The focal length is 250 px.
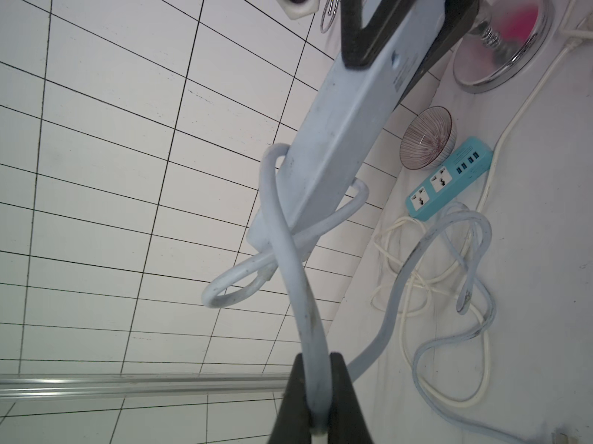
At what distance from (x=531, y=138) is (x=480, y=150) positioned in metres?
0.059

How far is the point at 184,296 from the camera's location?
0.533 meters

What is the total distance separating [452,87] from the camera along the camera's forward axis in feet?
1.504

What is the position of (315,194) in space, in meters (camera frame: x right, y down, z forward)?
(0.011, -0.014, 0.133)

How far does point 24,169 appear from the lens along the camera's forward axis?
393mm

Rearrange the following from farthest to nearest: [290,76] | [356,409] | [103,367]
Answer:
1. [103,367]
2. [290,76]
3. [356,409]

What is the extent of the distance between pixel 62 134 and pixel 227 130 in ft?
0.748

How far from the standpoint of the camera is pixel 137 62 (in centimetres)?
38.5

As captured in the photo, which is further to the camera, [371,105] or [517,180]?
[517,180]

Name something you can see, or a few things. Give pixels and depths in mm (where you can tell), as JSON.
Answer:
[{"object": "ribbed glass bowl", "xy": [427, 138]}, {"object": "thin white cord", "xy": [524, 104]}, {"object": "small teal strip", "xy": [449, 181], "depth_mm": 395}]

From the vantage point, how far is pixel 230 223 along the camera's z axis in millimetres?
507

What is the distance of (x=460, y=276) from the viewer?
0.370 m

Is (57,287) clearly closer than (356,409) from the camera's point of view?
No

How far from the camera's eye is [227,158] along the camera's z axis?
465mm

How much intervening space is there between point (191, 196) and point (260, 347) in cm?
39.7

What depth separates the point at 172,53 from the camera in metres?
0.392

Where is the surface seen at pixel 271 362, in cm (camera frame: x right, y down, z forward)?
(-6.4, 35.1, 66.8)

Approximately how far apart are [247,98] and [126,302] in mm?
424
